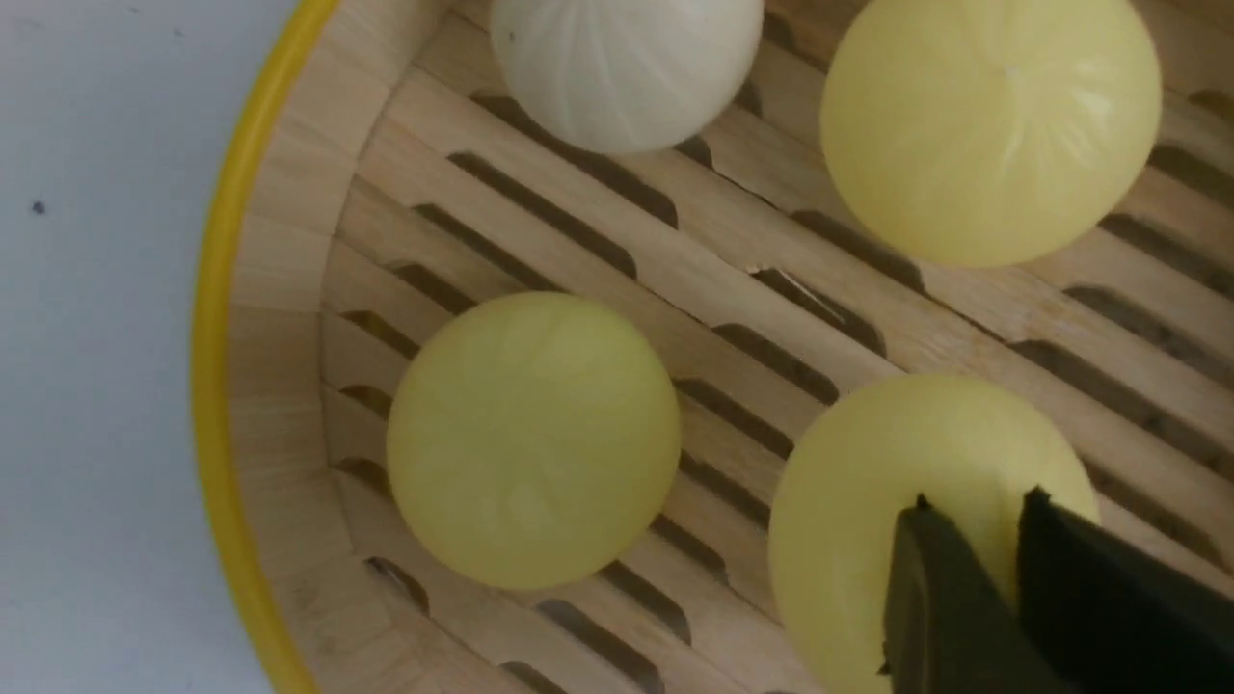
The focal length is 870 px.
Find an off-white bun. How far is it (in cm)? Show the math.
Position in the image: (627, 66)
Edge pixels: (502, 77), (745, 77)
Span in pixels = 745 - 502 = 243 px
True span ≈ 4.6 cm
Distance = focal length · true span / span in pixels = 870 · 4.6 / 243 = 16.5 cm
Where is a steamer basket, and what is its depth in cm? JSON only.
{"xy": [208, 319], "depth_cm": 16.3}
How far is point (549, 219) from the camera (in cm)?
19.1
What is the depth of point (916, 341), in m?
0.17
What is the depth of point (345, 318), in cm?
19.5
